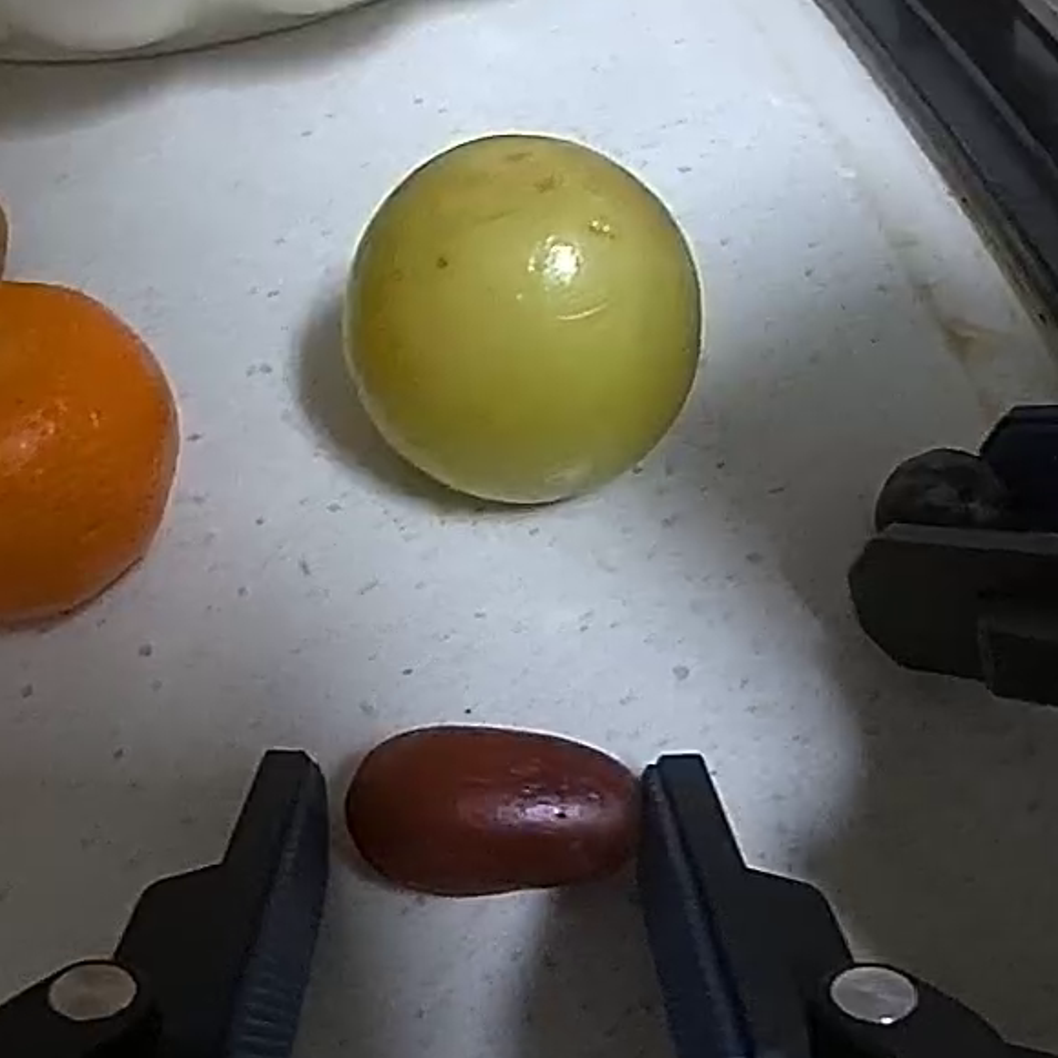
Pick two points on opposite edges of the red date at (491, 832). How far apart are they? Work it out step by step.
Real size ≈ 1.8 cm
Opposite edges: (491, 726), (491, 894)
Size in pixels = 894 - 726 = 168 px
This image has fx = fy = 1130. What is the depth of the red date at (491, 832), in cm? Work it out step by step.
Distance from the camera = focal length × real size / size in pixels = 1130 × 1.8 / 168 = 12.1 cm
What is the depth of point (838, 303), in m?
0.184
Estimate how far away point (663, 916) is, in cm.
10.3
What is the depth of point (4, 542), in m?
0.126
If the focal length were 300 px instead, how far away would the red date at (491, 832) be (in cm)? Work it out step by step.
Distance from the camera = focal length × real size / size in pixels = 300 × 1.8 / 168 = 3.2 cm
